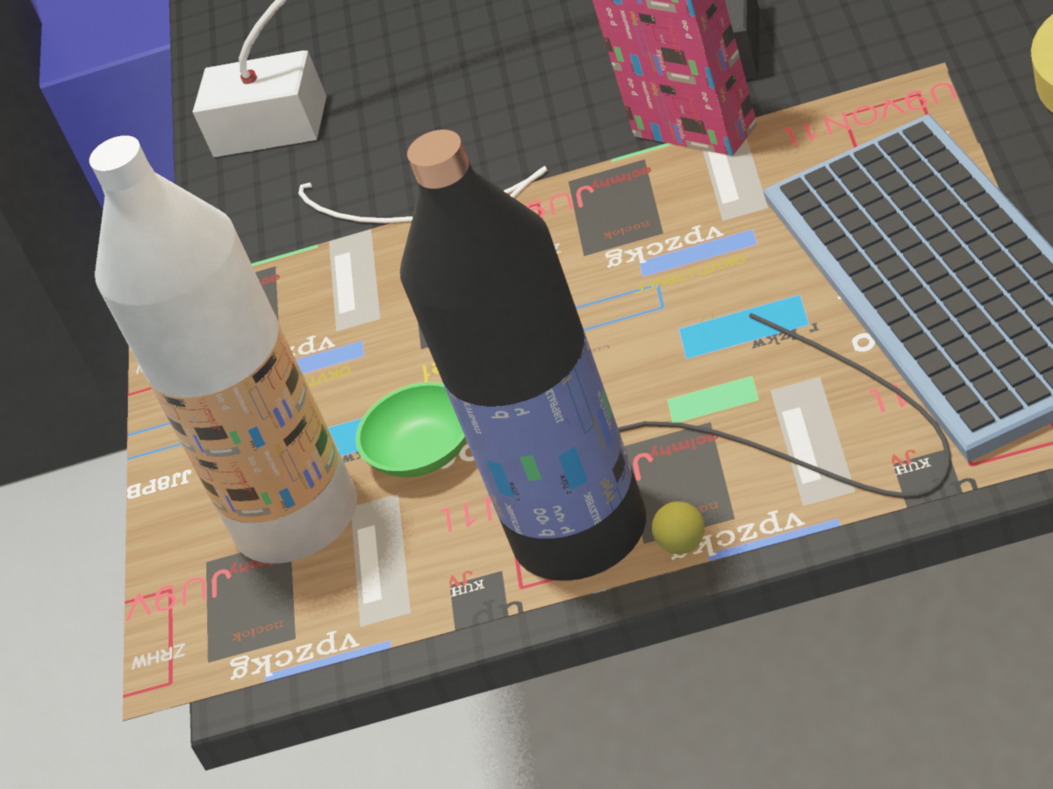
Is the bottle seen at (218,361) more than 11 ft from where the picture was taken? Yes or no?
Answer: no
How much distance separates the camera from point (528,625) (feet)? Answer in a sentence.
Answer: The camera is 4.7 ft from point (528,625).
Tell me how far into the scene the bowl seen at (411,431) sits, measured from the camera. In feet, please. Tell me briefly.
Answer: Roughly 5.2 ft from the viewpoint.
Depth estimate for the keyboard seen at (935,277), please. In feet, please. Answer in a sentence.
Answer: It's about 5.0 ft away.
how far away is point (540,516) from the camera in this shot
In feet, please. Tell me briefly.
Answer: About 4.6 ft from the camera.
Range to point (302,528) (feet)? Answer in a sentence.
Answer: That's 5.0 ft.
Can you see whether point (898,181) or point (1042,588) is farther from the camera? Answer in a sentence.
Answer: Point (1042,588) is deeper.
